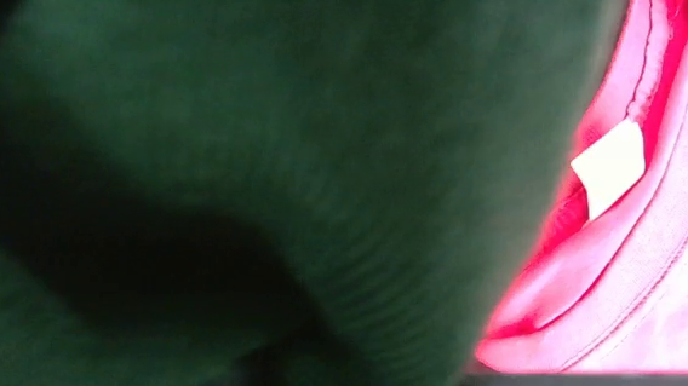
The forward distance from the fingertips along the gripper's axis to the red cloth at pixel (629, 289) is 0.8 centimetres.
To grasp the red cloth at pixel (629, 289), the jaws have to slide right.
